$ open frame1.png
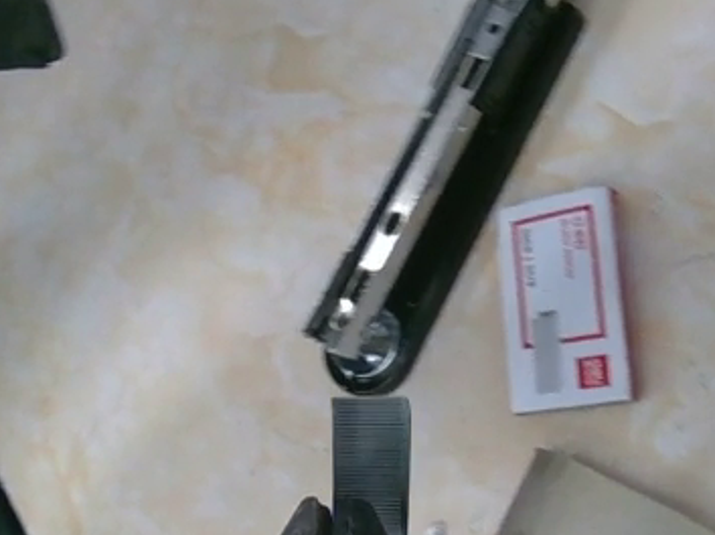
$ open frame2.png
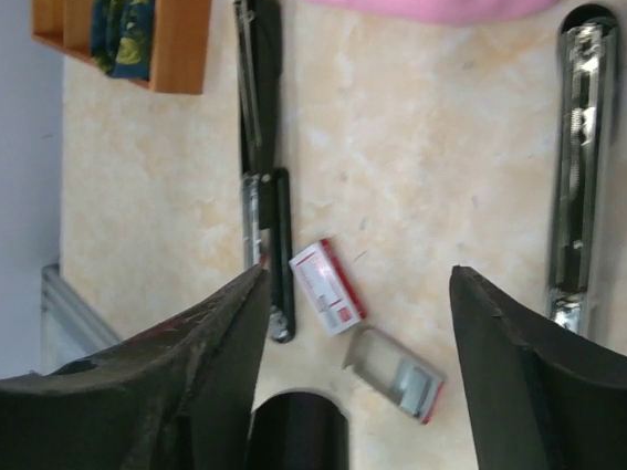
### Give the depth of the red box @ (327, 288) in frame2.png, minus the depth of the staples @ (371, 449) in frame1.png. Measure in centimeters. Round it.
22 cm.

